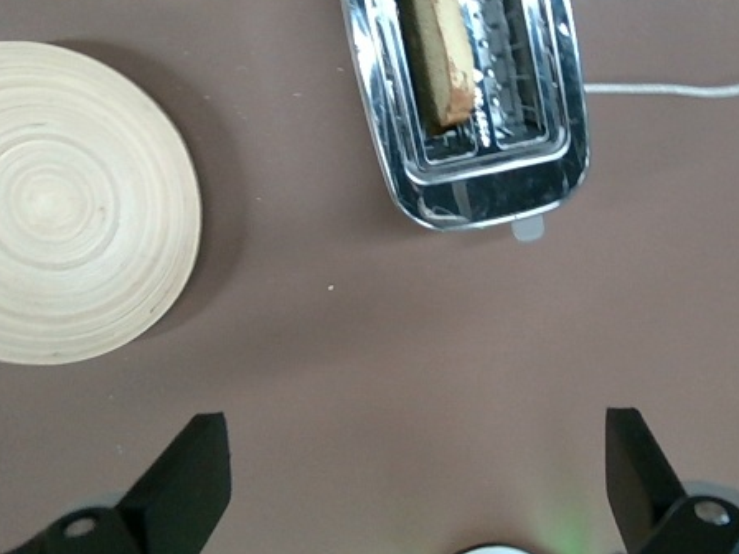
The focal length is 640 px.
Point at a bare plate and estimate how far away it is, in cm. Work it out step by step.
Pixel: (66, 195)
Opposite edges: (65, 50), (65, 361)
Apparent span = 361 − 50 = 311 px
True span ≈ 29.7 cm
Depth = focal length × true span ÷ apparent span = 640 × 29.7 ÷ 311 = 61.1 cm
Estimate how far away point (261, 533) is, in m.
0.684
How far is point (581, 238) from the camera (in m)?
0.653
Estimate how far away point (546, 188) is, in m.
0.461
